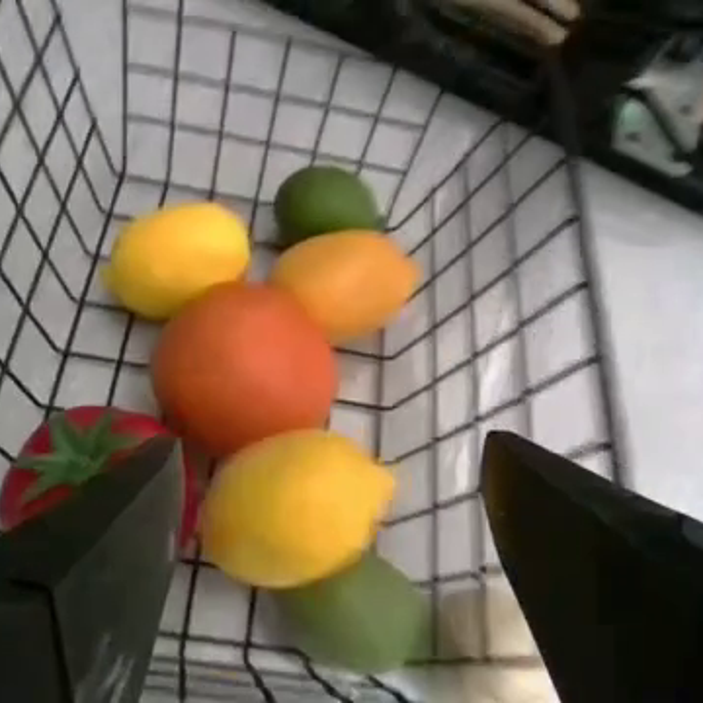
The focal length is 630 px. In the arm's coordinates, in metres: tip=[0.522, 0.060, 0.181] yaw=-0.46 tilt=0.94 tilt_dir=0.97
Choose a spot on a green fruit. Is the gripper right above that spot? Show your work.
Green fruit: pixel (356, 606)
Going straight down, the gripper lands at: (220, 625)
Error right in the picture ≈ 0.040 m
Error up in the picture ≈ 0.000 m
Picture right, in the arm's axes = (cos(yaw), sin(yaw)) = (cos(-0.46), sin(-0.46)) = (0.896, -0.444)
Picture up, in the arm's axes = (-sin(yaw), cos(yaw)) = (0.444, 0.896)
Move = error right × picture right + error up × picture up = 0.040 × (0.896, -0.444) + 0.000 × (0.444, 0.896) = (0.036, -0.018) m
New position = tip + move = (0.522, 0.060) + (0.036, -0.018) = (0.558, 0.042) m
Distance to move = √(0.036² + (-0.018)²) = 0.040 m
Lined up (within 0.02 m)? 0.040 ≥ 0.02, so no
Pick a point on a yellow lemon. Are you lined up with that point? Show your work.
Yellow lemon: pixel (297, 506)
Going straight down, the gripper lands at: (220, 625)
Error right in the picture ≈ 0.012 m
Error up in the picture ≈ 0.021 m
Picture right, in the arm's axes = (cos(yaw), sin(yaw)) = (cos(-0.46), sin(-0.46)) = (0.896, -0.444)
Picture up, in the arm's axes = (-sin(yaw), cos(yaw)) = (0.444, 0.896)
Move = error right × picture right + error up × picture up = 0.012 × (0.896, -0.444) + 0.021 × (0.444, 0.896) = (0.020, 0.013) m
New position = tip + move = (0.522, 0.060) + (0.020, 0.013) = (0.542, 0.073) m
Distance to move = √(0.020² + 0.013²) = 0.024 m
Lined up (within 0.02 m)? 0.024 ≥ 0.02, so no
